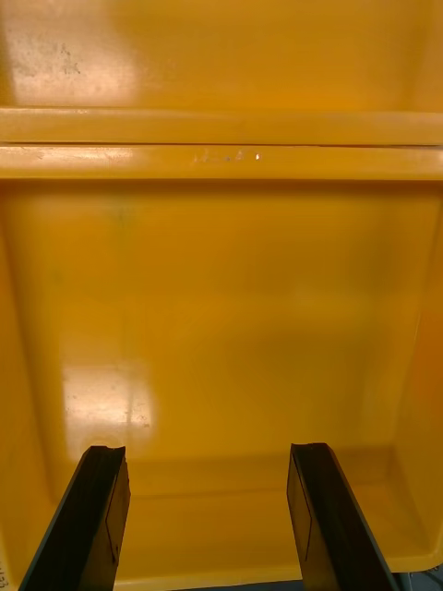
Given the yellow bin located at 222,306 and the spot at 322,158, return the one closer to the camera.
The spot at 322,158 is the nearer one.

